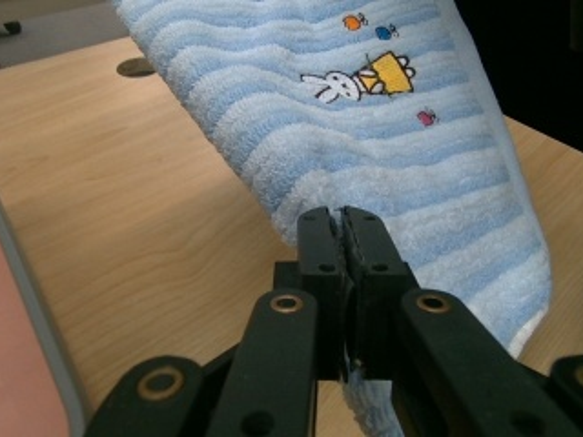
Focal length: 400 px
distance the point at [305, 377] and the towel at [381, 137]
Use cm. I get 13.3 cm.
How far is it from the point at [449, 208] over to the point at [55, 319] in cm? About 23.0 cm, straight-line.
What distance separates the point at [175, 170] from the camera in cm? Around 33.3 cm.
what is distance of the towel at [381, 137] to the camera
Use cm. Close to 16.9 cm.
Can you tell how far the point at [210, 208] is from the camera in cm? Looks like 30.4 cm.
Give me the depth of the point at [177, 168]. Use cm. Approximately 33.4 cm.
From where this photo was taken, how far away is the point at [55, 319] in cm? The camera is 23.8 cm from the point at [55, 319].
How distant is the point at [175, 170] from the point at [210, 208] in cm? Just about 5.6 cm.
